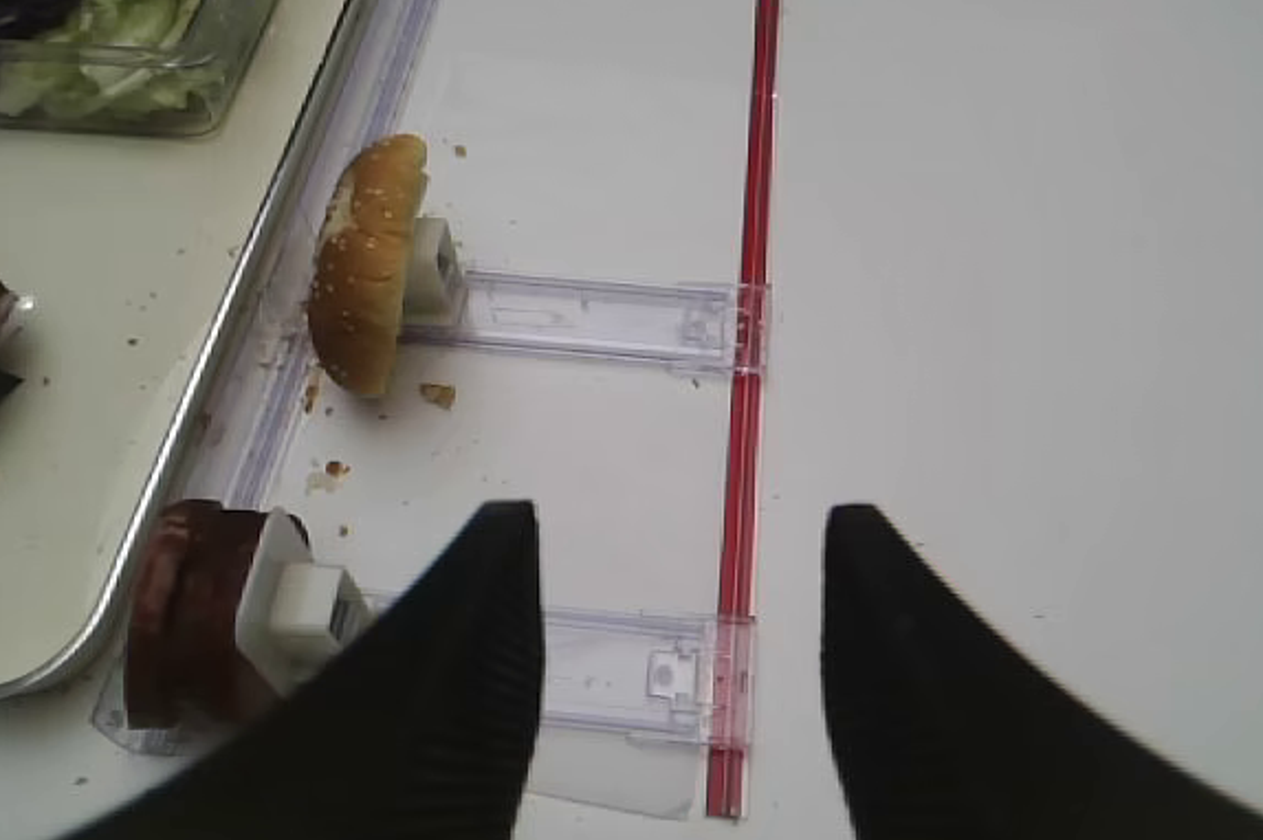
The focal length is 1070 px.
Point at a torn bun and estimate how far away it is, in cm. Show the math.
Location: (366, 234)
Opposite edges: (341, 385), (385, 138)
Size in the image = sqrt((385 - 341)**2 + (385 - 138)**2) = 251 px
Real size ~ 8.2 cm
Distance from the camera = focal length * real size / size in the image = 1070 * 8.2 / 251 = 35.0 cm
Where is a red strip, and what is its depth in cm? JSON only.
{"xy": [738, 522], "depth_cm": 36.2}
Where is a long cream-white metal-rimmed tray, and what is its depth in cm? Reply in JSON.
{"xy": [137, 236], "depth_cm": 42.2}
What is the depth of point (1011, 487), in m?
0.374
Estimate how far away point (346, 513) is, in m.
0.359
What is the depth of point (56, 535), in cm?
34.9
